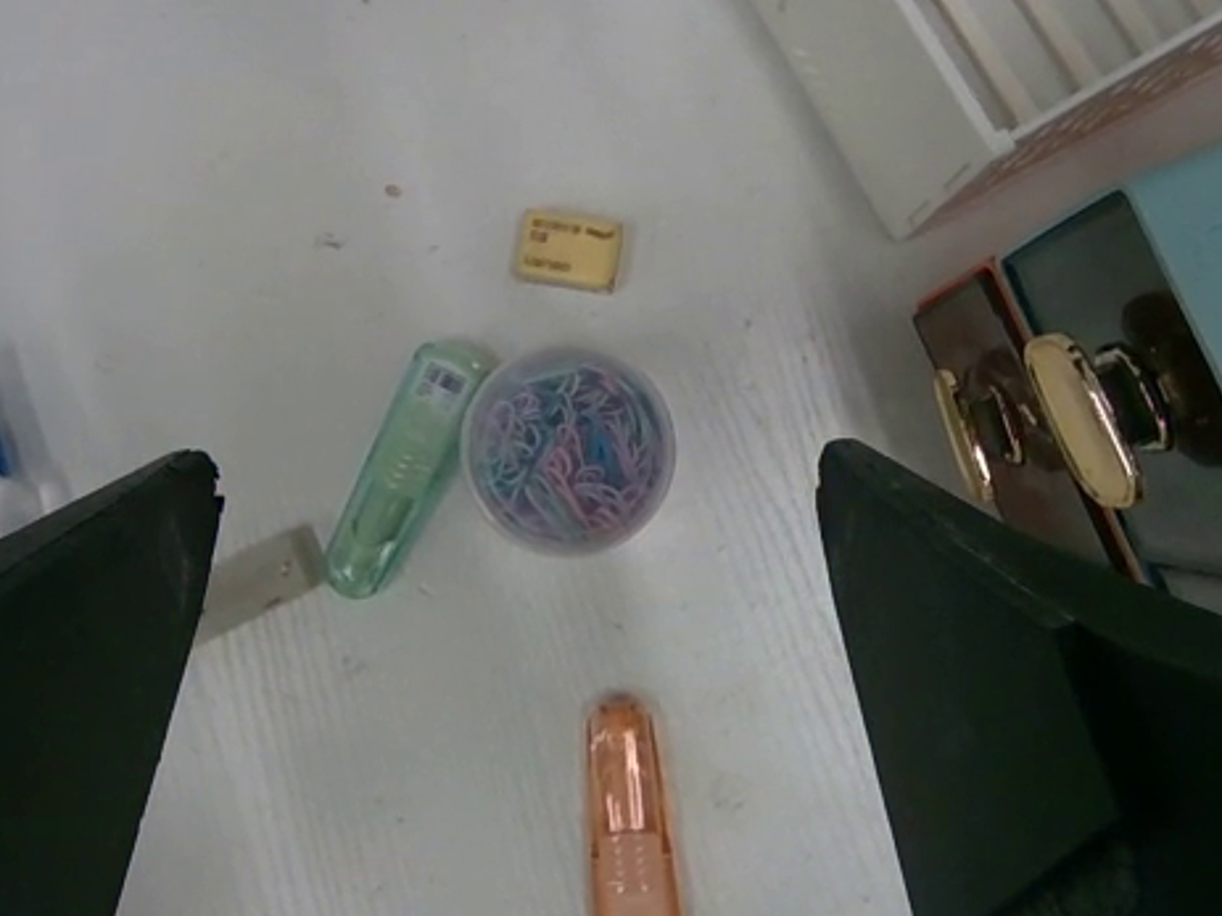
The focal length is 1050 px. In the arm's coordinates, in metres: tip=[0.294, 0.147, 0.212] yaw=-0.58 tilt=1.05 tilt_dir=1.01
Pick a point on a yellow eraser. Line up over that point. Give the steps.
Yellow eraser: pixel (566, 249)
Spot straight below the gripper: (553, 497)
Offset right in the picture ≈ 0.004 m
Offset up in the picture ≈ 0.080 m
Picture right, in the arm's axes = (cos(yaw), sin(yaw)) = (cos(-0.58), sin(-0.58)) = (0.836, -0.548)
Picture up, in the arm's axes = (-sin(yaw), cos(yaw)) = (0.548, 0.836)
Move = offset right · picture right + offset up · picture up = 0.004 · (0.836, -0.548) + 0.080 · (0.548, 0.836) = (0.047, 0.065) m
New position = tip + move = (0.294, 0.147) + (0.047, 0.065) = (0.341, 0.212) m
Distance to move = √(0.047² + 0.065²) = 0.080 m
Lined up already (within 0.02 m)? 0.080 ≥ 0.02, so no
